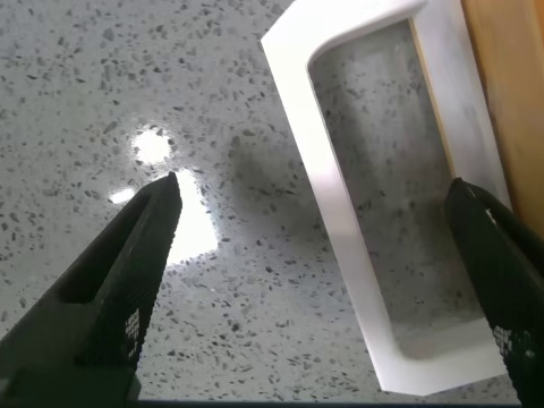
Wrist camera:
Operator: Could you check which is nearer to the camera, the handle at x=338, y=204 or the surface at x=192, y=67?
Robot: Should be the handle at x=338, y=204.
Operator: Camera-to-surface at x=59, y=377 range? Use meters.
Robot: 0.063 meters from the camera.
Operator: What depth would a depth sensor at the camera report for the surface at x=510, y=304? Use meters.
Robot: 0.086 meters.
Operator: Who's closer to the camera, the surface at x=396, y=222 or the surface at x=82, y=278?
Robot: That would be the surface at x=82, y=278.
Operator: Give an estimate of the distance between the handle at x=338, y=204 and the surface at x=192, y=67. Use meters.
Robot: Looks like 0.089 meters.
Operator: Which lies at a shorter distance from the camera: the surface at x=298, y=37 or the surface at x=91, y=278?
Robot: The surface at x=91, y=278 is nearer.
